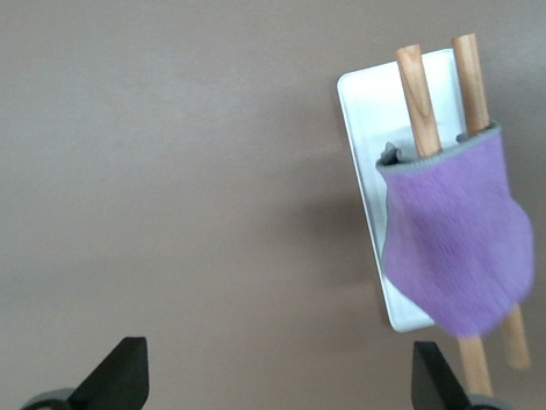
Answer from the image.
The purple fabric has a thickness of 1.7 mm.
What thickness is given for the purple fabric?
The purple fabric is stated to be 1.7 mm thick.
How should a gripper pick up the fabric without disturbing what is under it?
Pinch a loose edge and lift gently.
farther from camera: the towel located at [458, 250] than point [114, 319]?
No
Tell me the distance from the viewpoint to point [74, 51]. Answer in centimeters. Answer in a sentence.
Point [74, 51] appears at a camera distance of 39.3 cm.
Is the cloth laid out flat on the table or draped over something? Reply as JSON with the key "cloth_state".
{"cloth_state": "draped"}
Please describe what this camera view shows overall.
A purple cloth with a grey edge hangs over two light wooden bars, with a white tray-like object beneath them, on the right side of a plain brownish surface. Two dark gripper fingers show at the bottom edge, and the left part of the surface is empty.
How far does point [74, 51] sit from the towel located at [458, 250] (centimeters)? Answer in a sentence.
The direct distance between the towel located at [458, 250] and point [74, 51] works out to 34.6 cm.
